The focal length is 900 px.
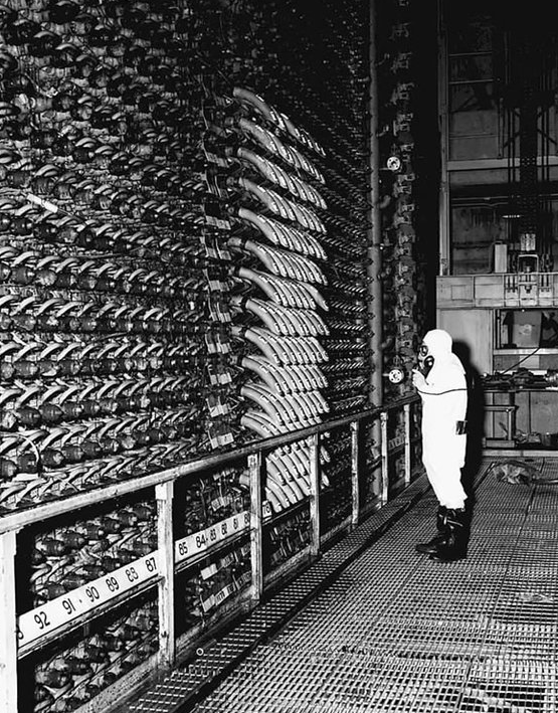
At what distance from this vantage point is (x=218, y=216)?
18.2ft

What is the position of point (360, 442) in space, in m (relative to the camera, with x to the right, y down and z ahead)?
(0.67, 0.72, 7.42)

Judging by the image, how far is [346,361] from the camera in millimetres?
8085

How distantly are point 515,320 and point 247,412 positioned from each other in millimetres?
9449

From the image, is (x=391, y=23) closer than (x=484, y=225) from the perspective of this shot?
Yes

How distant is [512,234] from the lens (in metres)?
18.6

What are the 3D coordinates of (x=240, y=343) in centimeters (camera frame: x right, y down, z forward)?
(-25, -8, 577)

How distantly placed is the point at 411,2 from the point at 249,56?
4.83 meters

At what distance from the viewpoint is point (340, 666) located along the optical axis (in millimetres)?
3945

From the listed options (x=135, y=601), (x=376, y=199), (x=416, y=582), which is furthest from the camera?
(x=376, y=199)

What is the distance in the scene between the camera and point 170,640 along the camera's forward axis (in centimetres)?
376

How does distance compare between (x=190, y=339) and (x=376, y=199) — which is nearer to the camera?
(x=190, y=339)

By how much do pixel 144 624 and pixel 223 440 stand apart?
3.90 feet

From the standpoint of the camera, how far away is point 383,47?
389 inches

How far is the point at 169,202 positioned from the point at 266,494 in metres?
2.12

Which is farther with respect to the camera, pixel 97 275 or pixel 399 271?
pixel 399 271

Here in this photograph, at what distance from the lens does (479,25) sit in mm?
16609

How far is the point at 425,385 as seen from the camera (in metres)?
6.17

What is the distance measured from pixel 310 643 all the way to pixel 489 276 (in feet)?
33.9

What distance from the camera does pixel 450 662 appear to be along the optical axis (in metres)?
4.01

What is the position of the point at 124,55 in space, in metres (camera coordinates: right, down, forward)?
(-0.77, -1.49, 4.49)

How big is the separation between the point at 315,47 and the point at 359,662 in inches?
207

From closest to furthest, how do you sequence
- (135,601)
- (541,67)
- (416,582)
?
(135,601), (416,582), (541,67)
